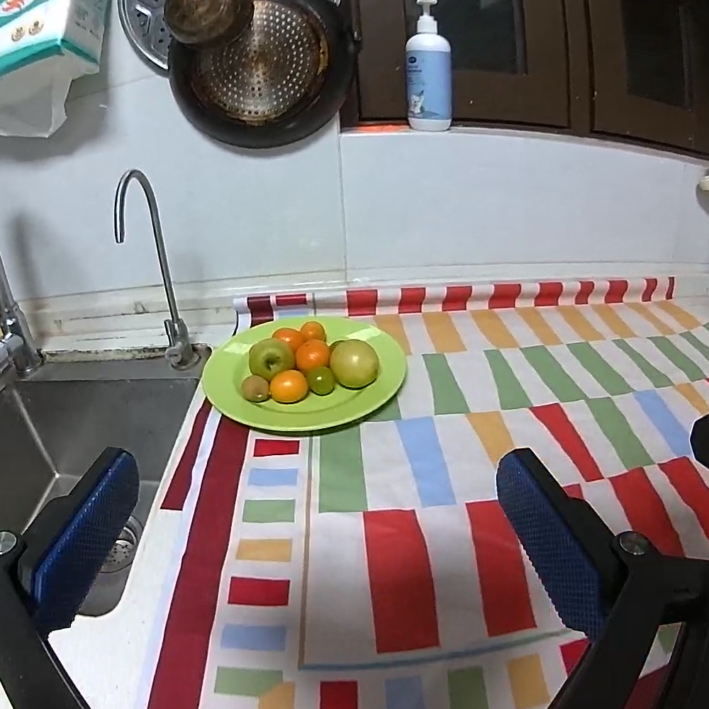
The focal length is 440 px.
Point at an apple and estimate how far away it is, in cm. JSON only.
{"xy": [269, 355], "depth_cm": 44.5}
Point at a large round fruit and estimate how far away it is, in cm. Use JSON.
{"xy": [356, 365], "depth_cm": 42.9}
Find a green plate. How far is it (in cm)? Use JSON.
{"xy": [222, 378], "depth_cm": 46.5}
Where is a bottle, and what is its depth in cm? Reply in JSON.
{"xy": [427, 52], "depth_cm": 46.1}
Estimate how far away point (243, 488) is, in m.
0.338
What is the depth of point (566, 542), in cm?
7.1
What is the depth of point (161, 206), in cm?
55.6
